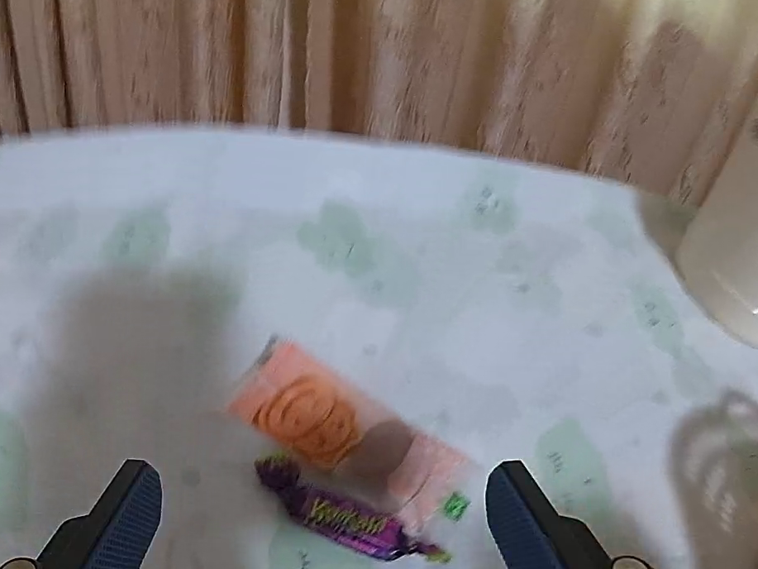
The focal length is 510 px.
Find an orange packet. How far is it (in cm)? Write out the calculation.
Pixel: (287, 395)
Opposite edges: (250, 368), (462, 511)
Size in pixels = √((462 - 250)² + (511 - 368)²) = 256 px
Actual size ≈ 11.7 cm
Distance = focal length × actual size / size in pixels = 510 × 11.7 / 256 = 23.3 cm
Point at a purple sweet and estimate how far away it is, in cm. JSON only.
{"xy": [356, 526], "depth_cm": 18.8}
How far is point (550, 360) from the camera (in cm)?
26.4
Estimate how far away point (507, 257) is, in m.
0.317
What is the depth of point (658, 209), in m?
0.376
